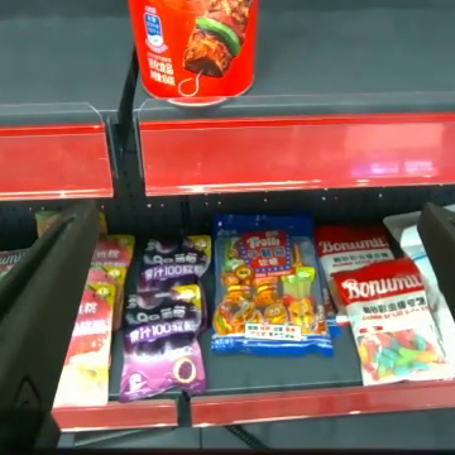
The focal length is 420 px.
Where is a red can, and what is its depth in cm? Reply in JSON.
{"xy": [196, 33], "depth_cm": 19.5}
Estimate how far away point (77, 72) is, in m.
0.246
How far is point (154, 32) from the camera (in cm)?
19.9
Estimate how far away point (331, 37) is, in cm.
27.8
